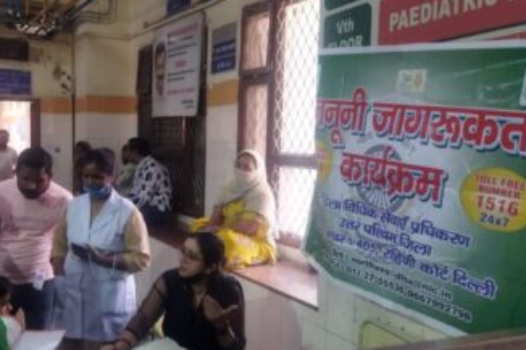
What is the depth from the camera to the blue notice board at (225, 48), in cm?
435.9
